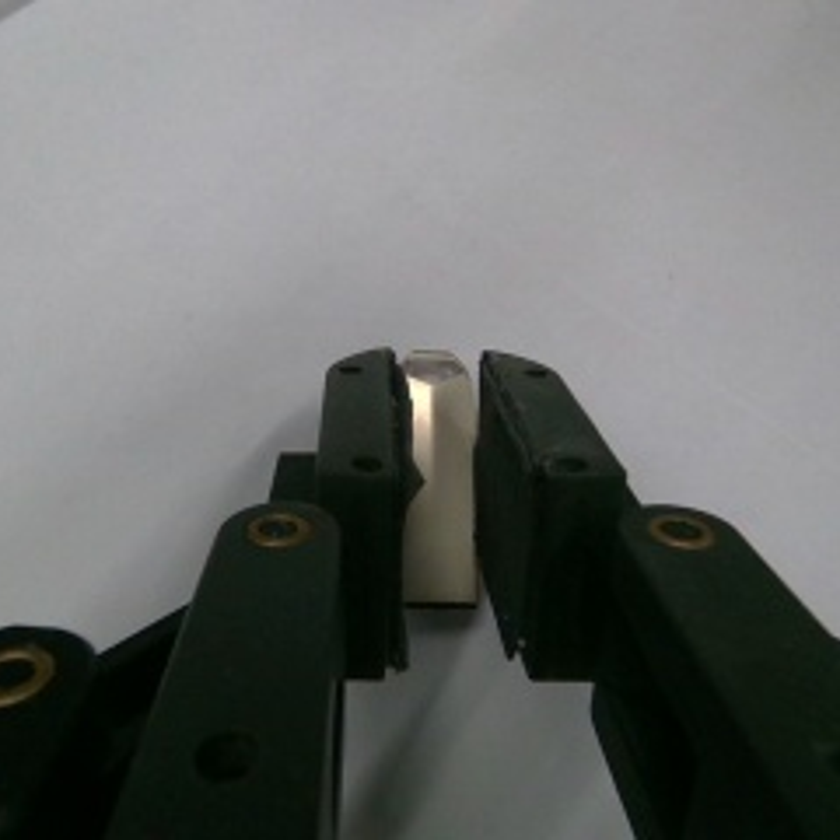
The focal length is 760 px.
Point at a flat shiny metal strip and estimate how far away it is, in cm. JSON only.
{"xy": [435, 481], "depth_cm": 9.7}
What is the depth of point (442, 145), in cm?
13.9
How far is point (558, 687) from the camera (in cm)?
10.0
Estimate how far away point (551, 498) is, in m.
0.075
